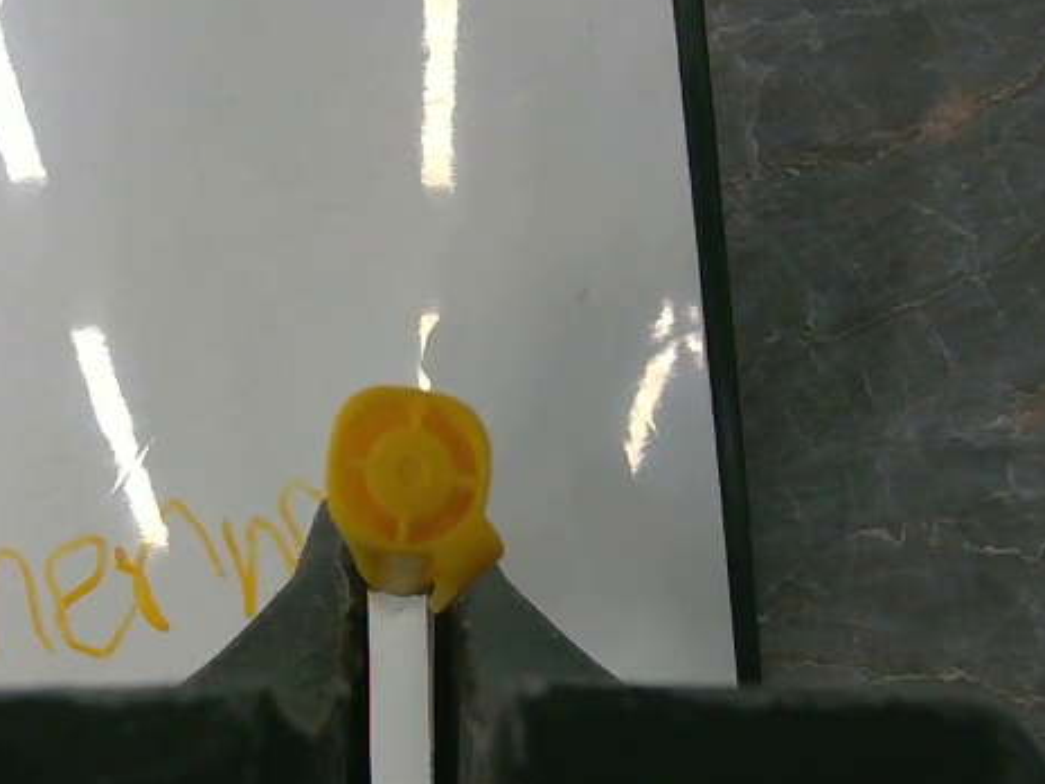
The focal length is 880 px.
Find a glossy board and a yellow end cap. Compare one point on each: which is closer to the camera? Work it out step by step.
Glossy board: at (97, 172), depth ≈ 20.0 cm
Yellow end cap: at (408, 465), depth ≈ 7.6 cm
Depths: 7.6 < 20.0
Closer to the camera: yellow end cap
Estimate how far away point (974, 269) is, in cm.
26.9
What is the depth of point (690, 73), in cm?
17.8
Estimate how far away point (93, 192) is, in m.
0.20
